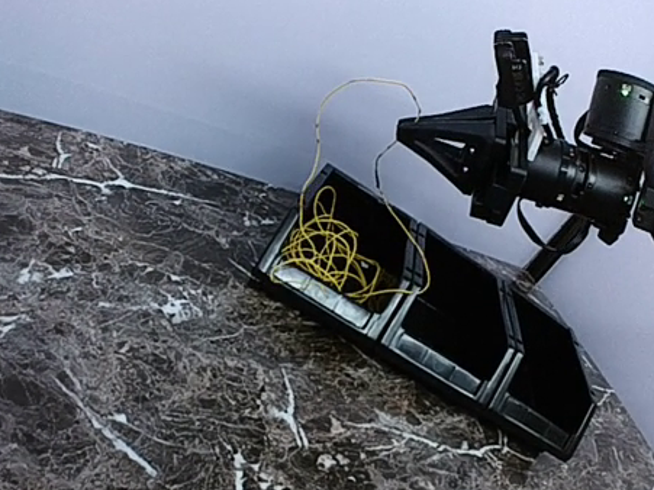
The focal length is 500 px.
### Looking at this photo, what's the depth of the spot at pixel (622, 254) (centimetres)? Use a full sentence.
Seen from the camera, the spot at pixel (622, 254) lies at a depth of 82.6 centimetres.

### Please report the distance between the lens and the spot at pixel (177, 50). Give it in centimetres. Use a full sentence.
The camera sees the spot at pixel (177, 50) at a depth of 50.5 centimetres.

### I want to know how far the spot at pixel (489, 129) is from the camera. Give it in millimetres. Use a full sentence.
The distance between the lens and the spot at pixel (489, 129) is 363 millimetres.

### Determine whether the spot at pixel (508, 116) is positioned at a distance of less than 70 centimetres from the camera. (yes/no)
Yes.

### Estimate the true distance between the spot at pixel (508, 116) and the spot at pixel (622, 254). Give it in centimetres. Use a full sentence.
In the real scene, the spot at pixel (508, 116) and the spot at pixel (622, 254) are separated by 63.6 centimetres, point to point.

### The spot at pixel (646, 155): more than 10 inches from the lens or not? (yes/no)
Yes.

